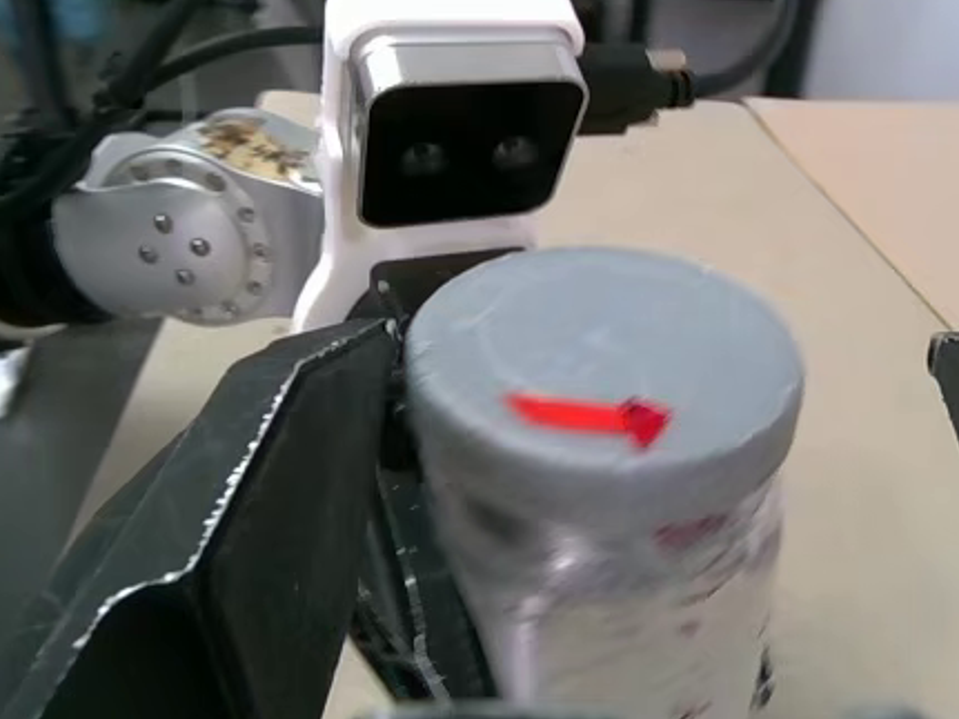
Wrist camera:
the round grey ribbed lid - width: 5 cm
